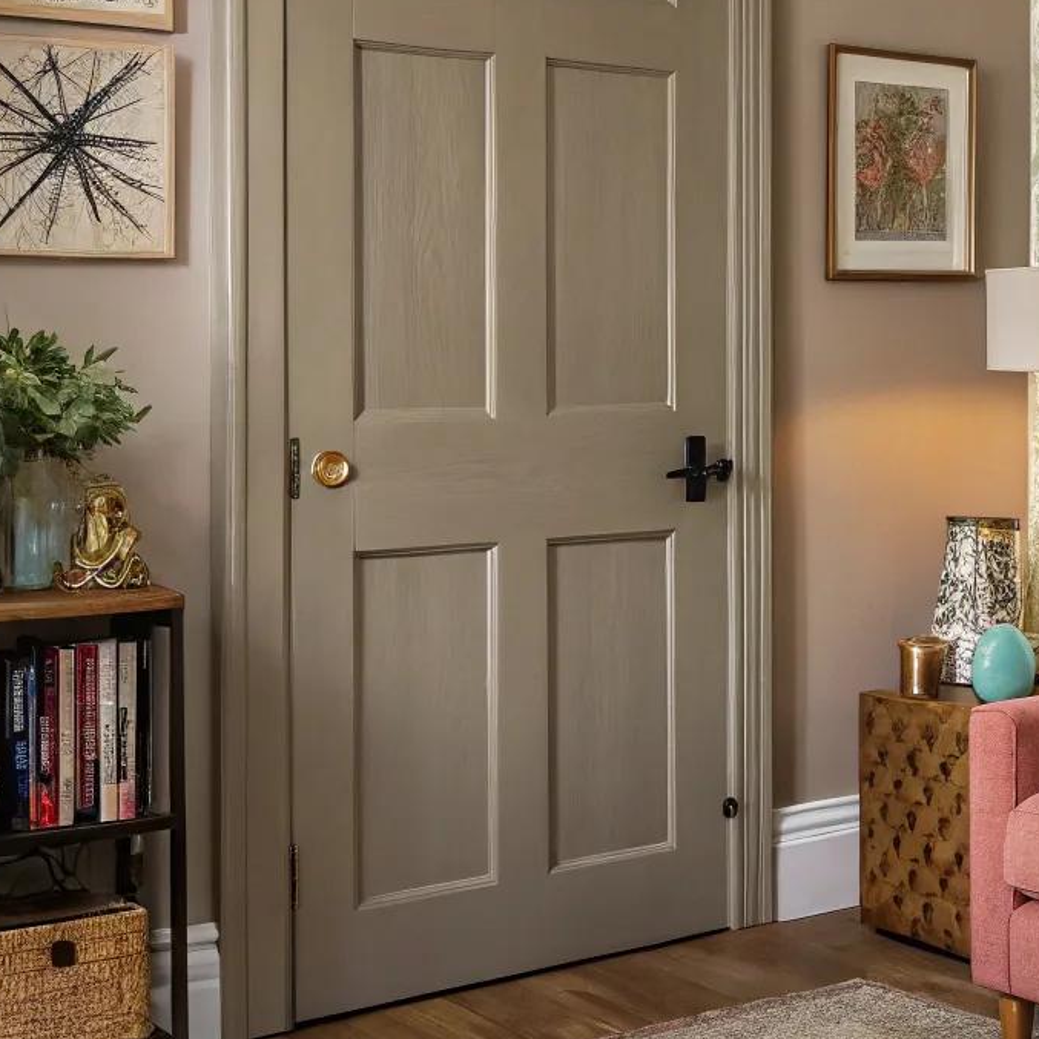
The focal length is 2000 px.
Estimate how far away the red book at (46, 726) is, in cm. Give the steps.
Opposite edges: (48, 645), (47, 827)
Physical size: about 28.3 cm
Apparent size = sqrt((48 - 47)^2 + (827 - 645)^2) = 182 px
Depth = focal length * physical size / apparent size = 2000 * 28.3 / 182 = 311.0 cm
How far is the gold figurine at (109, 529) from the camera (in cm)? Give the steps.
Opposite edges: (104, 479), (104, 591)
Physical size: about 18.0 cm
Apparent size = 591 - 479 = 112 px
Depth = focal length * physical size / apparent size = 2000 * 18.0 / 112 = 321.4 cm
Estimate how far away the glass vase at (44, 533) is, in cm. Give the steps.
Opposite edges: (41, 458), (41, 590)
Physical size: about 21.0 cm
Apparent size = 590 - 458 = 132 px
Depth = focal length * physical size / apparent size = 2000 * 21.0 / 132 = 318.2 cm
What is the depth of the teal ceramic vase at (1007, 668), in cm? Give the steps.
Opposite edges: (1003, 623), (1003, 702)
Physical size: about 15.8 cm
Apparent size = 702 - 623 = 79 px
Depth = focal length * physical size / apparent size = 2000 * 15.8 / 79 = 400.0 cm
